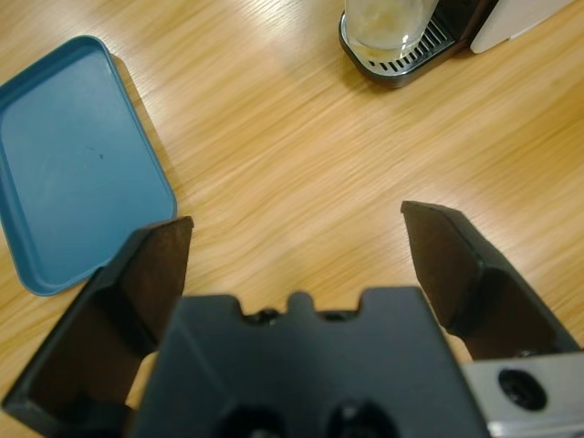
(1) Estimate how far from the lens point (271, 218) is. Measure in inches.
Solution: 9.7 in.
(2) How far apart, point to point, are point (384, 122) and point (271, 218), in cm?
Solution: 13.4 cm.
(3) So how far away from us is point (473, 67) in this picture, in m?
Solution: 0.241 m.
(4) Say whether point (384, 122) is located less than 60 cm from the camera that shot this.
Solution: Yes.
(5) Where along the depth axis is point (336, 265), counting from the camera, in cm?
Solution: 23.7 cm.
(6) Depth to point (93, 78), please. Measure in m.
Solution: 0.276 m.
